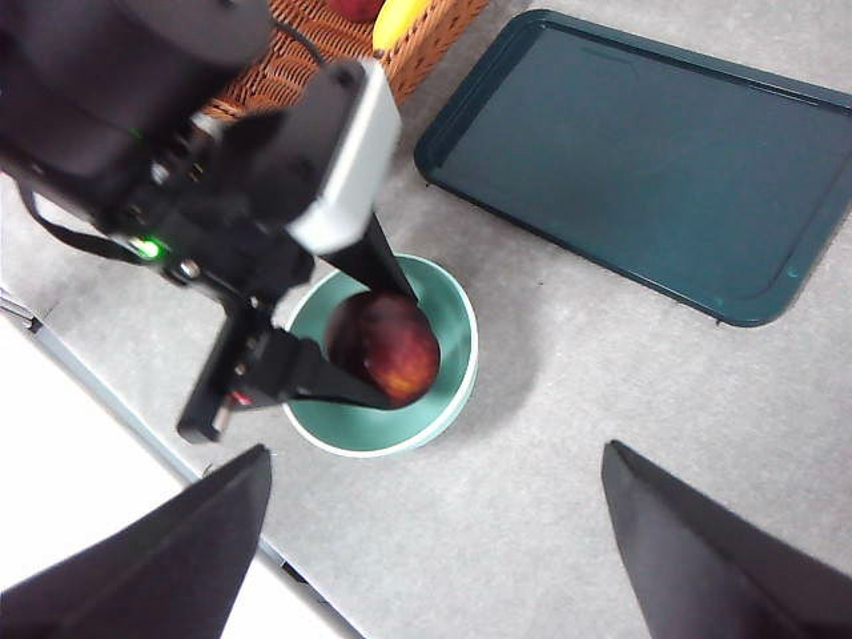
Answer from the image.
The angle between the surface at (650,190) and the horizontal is 1 deg.
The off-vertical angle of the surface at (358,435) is 33 deg.
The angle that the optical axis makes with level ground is 61 deg.
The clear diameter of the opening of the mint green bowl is 11.1 cm.
